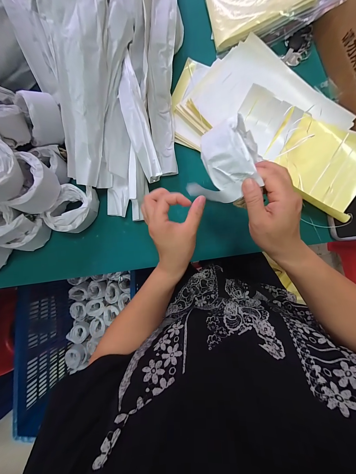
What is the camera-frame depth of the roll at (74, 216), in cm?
39.1
